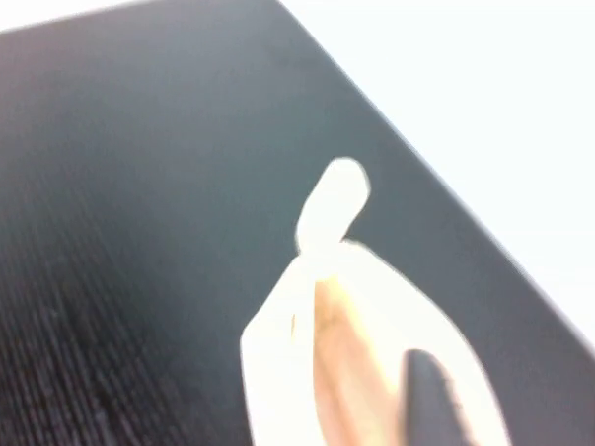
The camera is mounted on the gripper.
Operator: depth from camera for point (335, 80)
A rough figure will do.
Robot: 54 cm.
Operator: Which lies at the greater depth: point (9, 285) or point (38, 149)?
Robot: Point (38, 149).
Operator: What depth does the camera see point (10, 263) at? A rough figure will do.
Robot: 39 cm.
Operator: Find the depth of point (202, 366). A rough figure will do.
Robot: 36 cm.
